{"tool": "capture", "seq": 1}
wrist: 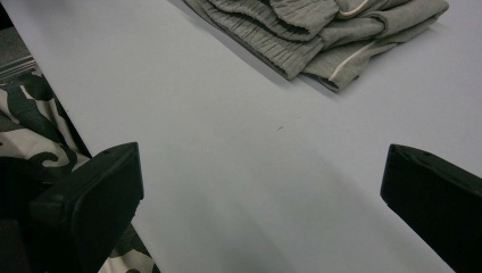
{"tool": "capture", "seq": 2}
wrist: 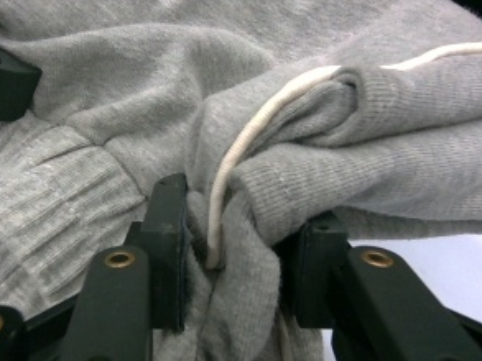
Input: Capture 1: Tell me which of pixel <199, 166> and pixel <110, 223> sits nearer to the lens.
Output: Pixel <110, 223>
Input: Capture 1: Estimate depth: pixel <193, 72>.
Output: 0.218 metres
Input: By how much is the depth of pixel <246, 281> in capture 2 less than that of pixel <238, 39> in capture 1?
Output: 0.160 metres
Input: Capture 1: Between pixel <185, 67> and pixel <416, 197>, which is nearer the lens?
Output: Pixel <416, 197>
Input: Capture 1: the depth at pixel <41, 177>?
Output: 0.264 metres
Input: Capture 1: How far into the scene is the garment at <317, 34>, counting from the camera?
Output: 0.205 metres
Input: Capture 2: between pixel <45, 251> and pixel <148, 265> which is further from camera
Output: Pixel <45, 251>
